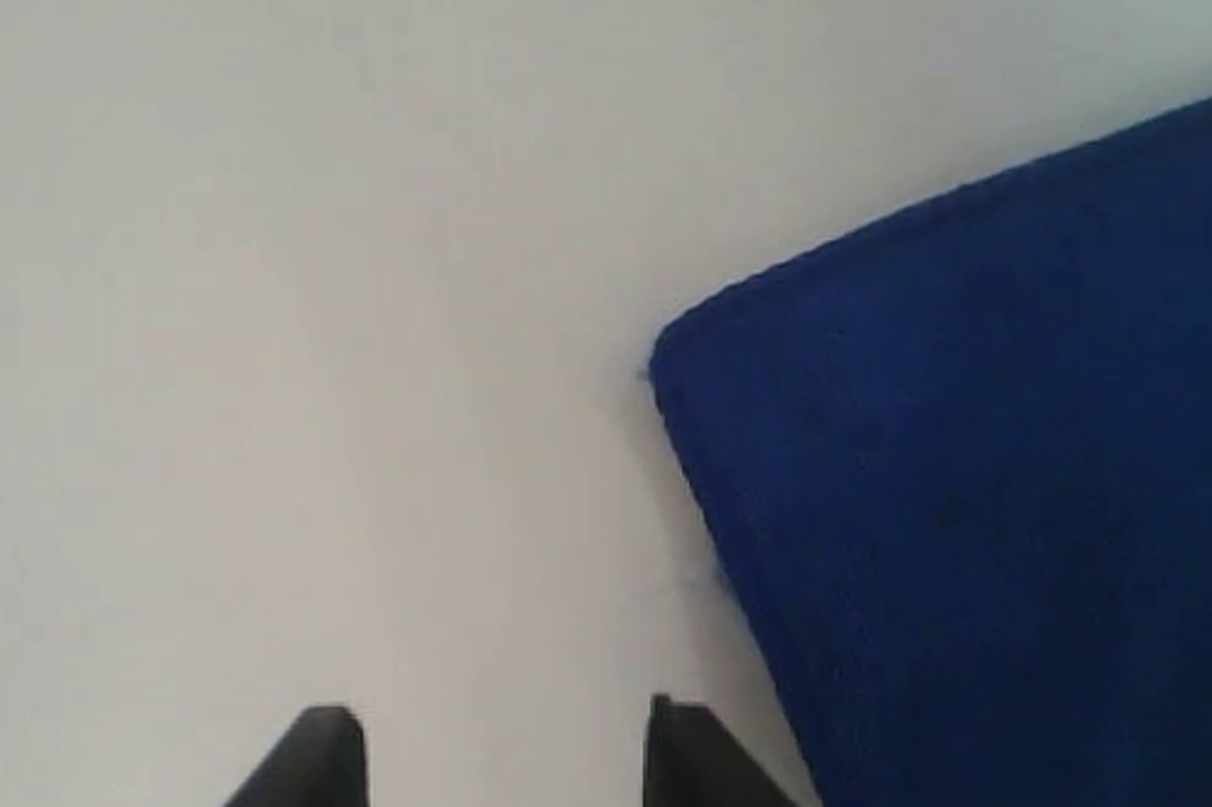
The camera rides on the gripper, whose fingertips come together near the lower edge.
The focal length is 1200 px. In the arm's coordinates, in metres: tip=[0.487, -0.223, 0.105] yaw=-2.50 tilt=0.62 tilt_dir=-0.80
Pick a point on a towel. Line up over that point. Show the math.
Towel: pixel (972, 437)
Spot straight below the gripper: (542, 792)
Gap right in the picture ≈ 0.071 m
Gap up in the picture ≈ 0.057 m
Picture right, in the arm's axes = (cos(yaw), sin(yaw)) = (cos(-2.50), sin(-2.50)) = (-0.801, -0.598)
Picture up, in the arm's axes = (-sin(yaw), cos(yaw)) = (0.598, -0.801)
Move = gap right × picture right + gap up × picture up = 0.071 × (-0.801, -0.598) + 0.057 × (0.598, -0.801) = (-0.023, -0.088) m
New position = tip + move = (0.487, -0.223) + (-0.023, -0.088) = (0.464, -0.311) m
Length of the move = √((-0.023)² + (-0.088)²) = 0.091 m
Lined up already (within 0.02 m)? 0.091 ≥ 0.02, so no
